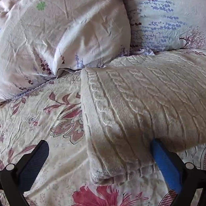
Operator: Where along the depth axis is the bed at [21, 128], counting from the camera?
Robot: The depth is 20.9 cm.
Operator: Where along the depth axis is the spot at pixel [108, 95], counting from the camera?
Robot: The depth is 13.4 cm.
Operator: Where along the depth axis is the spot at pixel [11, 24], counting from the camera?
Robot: The depth is 18.5 cm.
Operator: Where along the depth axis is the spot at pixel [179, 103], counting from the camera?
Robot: The depth is 10.5 cm.
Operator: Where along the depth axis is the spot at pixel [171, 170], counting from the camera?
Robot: The depth is 6.6 cm.
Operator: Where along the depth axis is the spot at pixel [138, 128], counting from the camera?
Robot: The depth is 9.8 cm.
